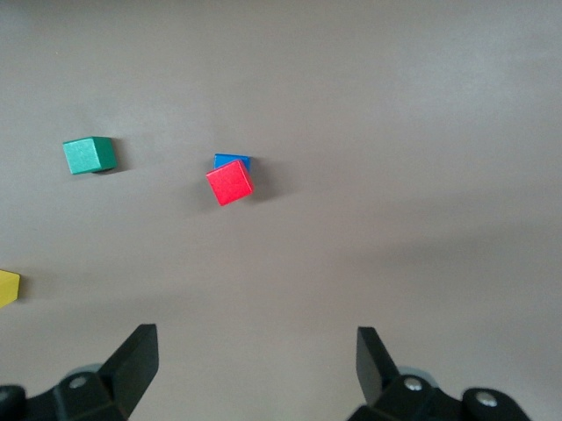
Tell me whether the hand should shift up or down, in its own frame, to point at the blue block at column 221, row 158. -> Up
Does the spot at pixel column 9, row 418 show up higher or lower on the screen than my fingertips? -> Lower
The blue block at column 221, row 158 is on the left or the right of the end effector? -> Left
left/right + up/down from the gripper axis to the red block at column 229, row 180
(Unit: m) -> Left: 0.059 meters; up: 0.068 meters
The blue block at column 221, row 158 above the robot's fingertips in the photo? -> Yep
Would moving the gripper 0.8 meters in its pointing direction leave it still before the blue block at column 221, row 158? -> Nope
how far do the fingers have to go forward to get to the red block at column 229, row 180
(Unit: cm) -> 31.1 centimeters
